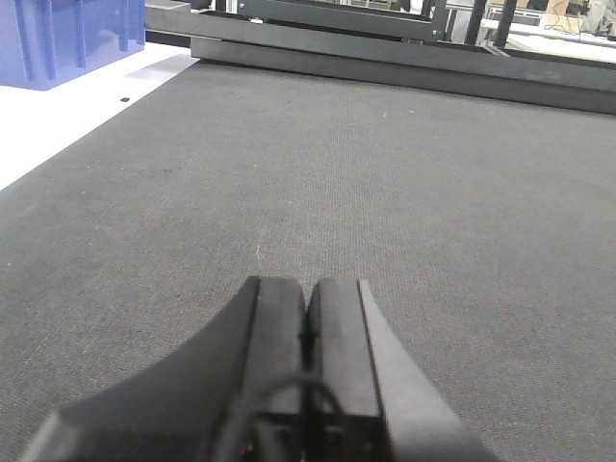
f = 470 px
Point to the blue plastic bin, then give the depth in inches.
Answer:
(59,39), 30.0 in
